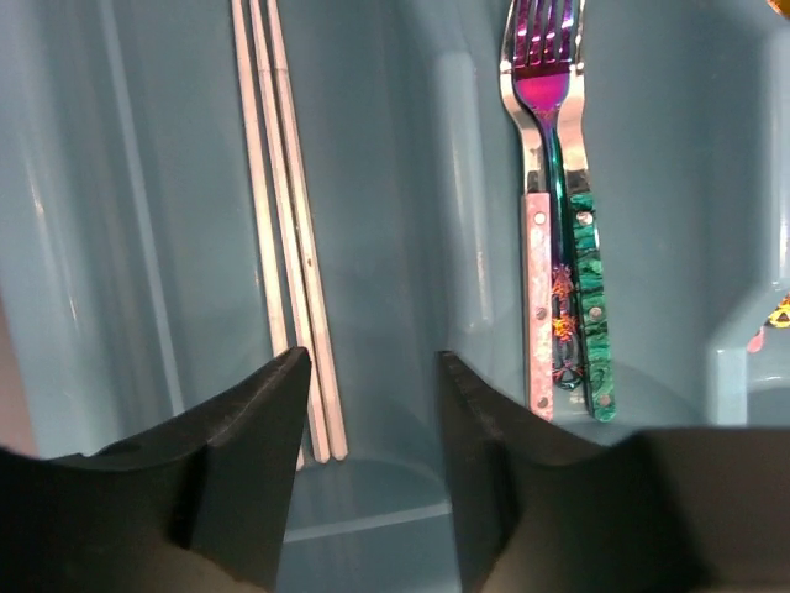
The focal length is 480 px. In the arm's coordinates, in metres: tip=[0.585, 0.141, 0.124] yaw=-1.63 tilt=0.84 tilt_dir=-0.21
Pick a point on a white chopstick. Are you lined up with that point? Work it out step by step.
White chopstick: pixel (325, 358)
Spot straight below the gripper: (351, 332)
Offset right in the picture ~ -0.012 m
Offset up in the picture ~ -0.013 m
Picture right, in the arm's axes = (cos(yaw), sin(yaw)) = (cos(-1.63), sin(-1.63)) = (-0.059, -0.998)
Picture up, in the arm's axes = (-sin(yaw), cos(yaw)) = (0.998, -0.059)
Move = offset right * picture right + offset up * picture up = -0.012 * (-0.059, -0.998) + (-0.013) * (0.998, -0.059) = (-0.012, 0.013) m
New position = tip + move = (0.585, 0.141) + (-0.012, 0.013) = (0.573, 0.154) m
Distance to move = sqrt((-0.012)**2 + 0.013**2) = 0.018 m
Lined up (within 0.02 m)? 0.018 < 0.02, so yes
